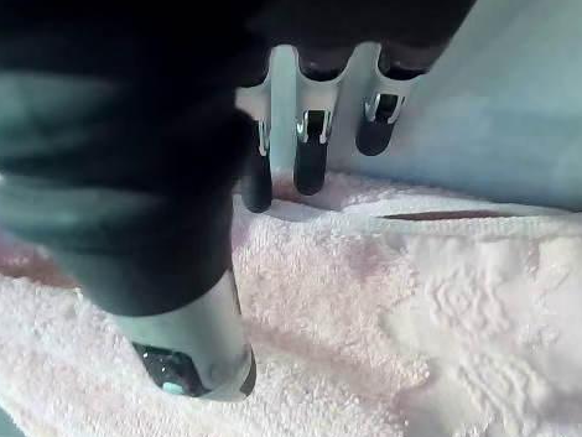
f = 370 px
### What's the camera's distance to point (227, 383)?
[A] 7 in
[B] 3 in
[B]

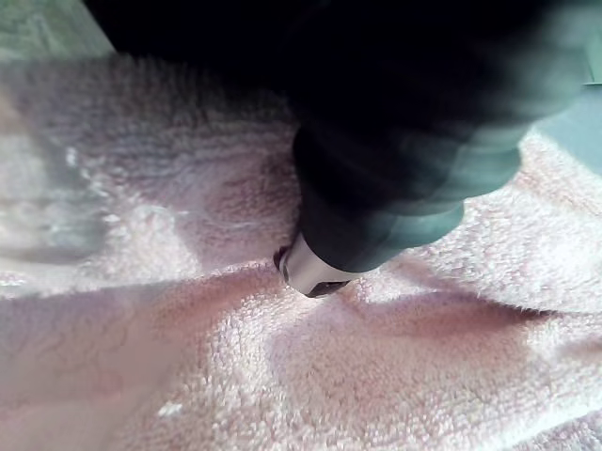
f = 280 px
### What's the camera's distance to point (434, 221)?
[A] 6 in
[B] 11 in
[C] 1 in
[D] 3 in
[D]

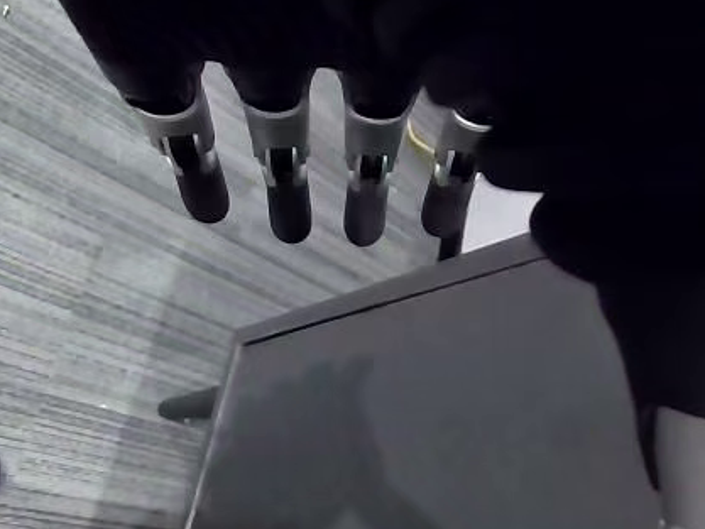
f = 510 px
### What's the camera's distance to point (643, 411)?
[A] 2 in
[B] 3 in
[B]

